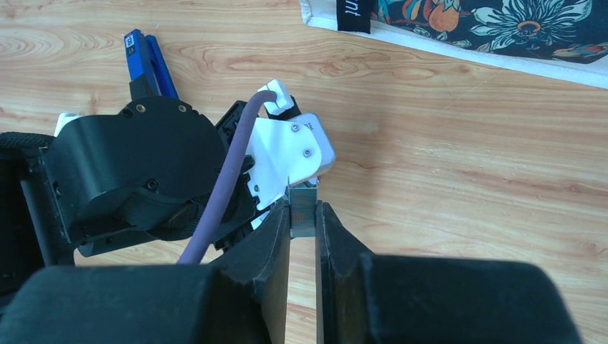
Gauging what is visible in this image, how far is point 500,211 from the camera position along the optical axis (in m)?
0.32

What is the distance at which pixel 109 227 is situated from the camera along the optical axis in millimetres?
162

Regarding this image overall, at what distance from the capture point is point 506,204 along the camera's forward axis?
0.32 meters

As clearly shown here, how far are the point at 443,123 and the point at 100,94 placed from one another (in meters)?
0.49

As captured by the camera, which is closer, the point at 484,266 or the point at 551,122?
the point at 484,266

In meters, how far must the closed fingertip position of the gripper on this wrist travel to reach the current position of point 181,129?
0.07

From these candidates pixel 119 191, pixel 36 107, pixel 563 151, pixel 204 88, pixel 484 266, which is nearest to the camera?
pixel 484 266

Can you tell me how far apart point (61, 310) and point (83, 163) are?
112mm

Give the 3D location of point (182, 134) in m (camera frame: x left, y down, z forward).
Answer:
(0.058, -0.018, 0.152)

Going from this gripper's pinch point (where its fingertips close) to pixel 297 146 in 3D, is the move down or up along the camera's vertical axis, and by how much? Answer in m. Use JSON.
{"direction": "up", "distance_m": 0.034}

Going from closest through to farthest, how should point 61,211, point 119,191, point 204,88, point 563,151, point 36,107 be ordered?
1. point 119,191
2. point 61,211
3. point 563,151
4. point 204,88
5. point 36,107

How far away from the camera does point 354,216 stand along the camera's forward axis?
1.184 ft

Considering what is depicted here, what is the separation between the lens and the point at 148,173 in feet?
0.43

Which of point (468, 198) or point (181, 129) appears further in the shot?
point (468, 198)

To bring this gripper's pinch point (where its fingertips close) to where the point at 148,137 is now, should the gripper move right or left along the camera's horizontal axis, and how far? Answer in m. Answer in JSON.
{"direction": "left", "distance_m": 0.068}

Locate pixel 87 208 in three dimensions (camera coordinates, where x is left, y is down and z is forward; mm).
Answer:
(90, 16, 128)

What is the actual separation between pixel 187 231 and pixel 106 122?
0.11m

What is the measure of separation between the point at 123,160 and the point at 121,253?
1.323ft

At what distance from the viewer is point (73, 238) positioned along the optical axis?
0.14m

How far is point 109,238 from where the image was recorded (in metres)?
0.18

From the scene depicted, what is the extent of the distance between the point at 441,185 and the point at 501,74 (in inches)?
5.20

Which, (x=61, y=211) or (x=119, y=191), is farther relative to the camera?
(x=61, y=211)

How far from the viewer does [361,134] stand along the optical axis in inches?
14.19

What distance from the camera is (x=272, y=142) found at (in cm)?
20.9

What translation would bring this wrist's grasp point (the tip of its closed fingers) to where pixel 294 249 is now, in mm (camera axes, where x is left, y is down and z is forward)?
(7, 80, 231)

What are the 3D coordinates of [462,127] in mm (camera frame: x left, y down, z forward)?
(-174, -46, 330)

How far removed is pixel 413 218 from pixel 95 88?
50.1 cm
